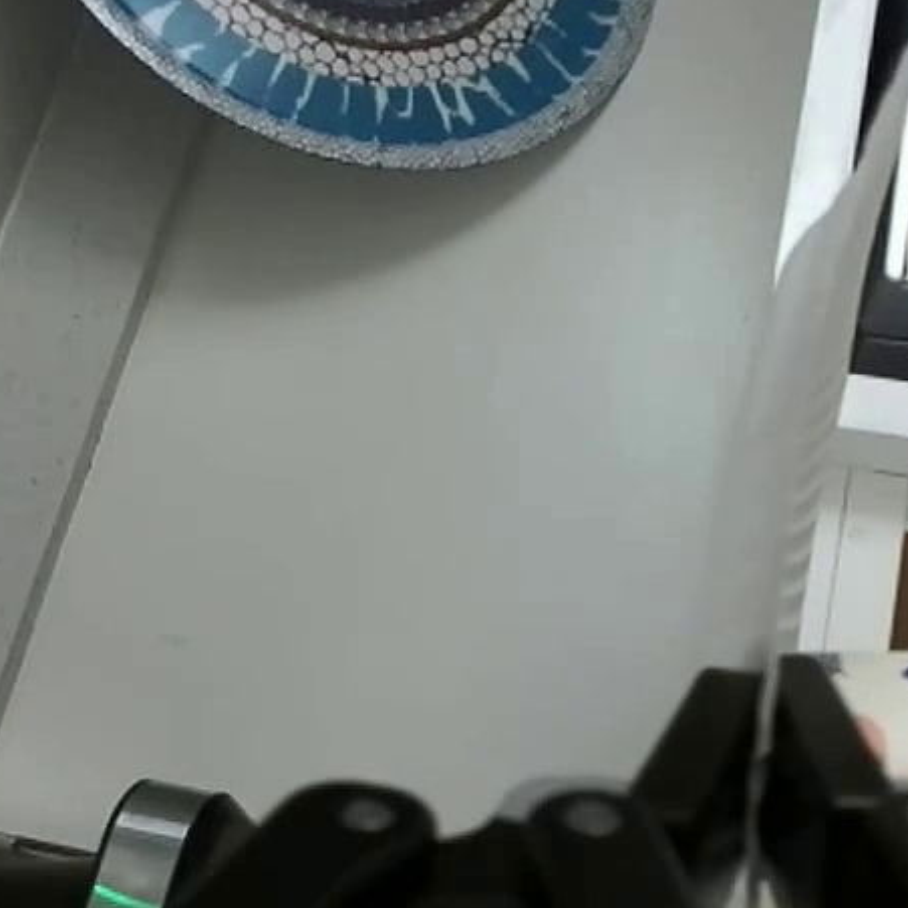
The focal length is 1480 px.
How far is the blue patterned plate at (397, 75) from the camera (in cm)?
94.5
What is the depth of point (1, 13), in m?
0.89
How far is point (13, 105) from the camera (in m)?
0.92
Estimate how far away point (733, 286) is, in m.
0.89
